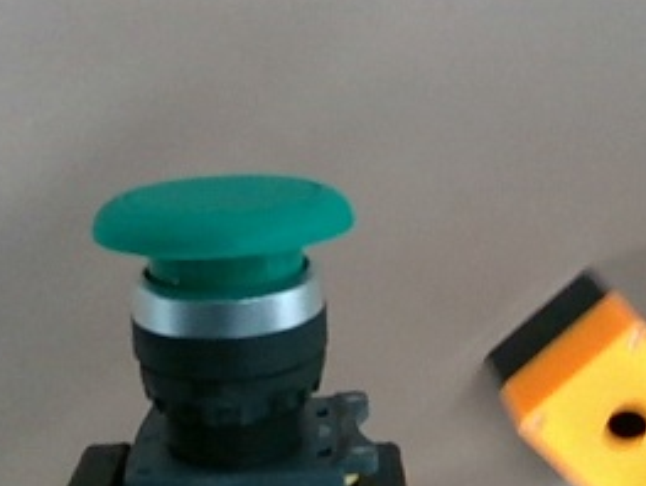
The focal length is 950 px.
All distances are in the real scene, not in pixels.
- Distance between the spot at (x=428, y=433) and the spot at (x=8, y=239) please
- ~23.8 cm
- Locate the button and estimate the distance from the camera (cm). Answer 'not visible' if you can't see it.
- (x=219, y=266), 13.1 cm
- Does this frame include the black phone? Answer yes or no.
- no
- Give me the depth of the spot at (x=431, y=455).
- ~52.1 cm
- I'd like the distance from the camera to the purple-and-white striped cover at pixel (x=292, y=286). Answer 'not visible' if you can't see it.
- not visible
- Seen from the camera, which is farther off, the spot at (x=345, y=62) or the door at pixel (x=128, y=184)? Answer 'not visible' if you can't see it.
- not visible
